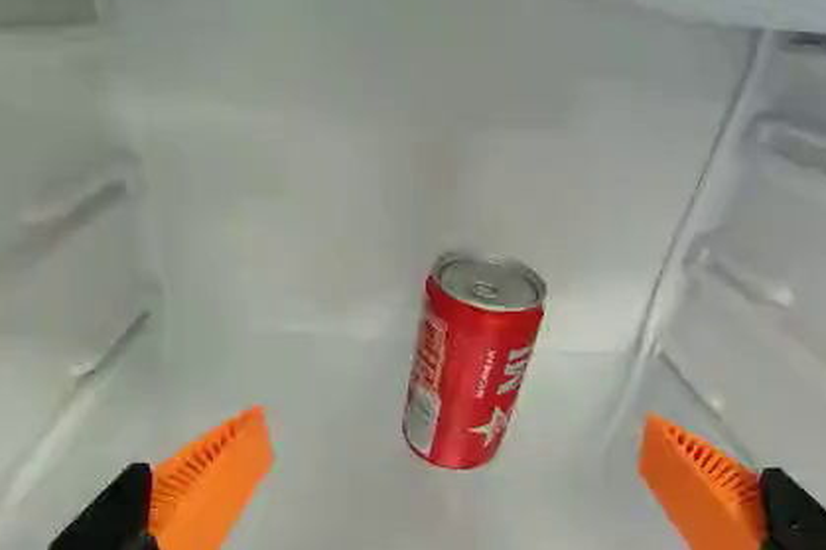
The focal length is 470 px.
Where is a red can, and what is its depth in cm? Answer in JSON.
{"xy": [483, 304], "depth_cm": 20.7}
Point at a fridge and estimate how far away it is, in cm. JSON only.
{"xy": [168, 97], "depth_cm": 26.2}
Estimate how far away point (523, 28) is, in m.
0.275
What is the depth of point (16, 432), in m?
0.198
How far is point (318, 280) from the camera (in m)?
0.333
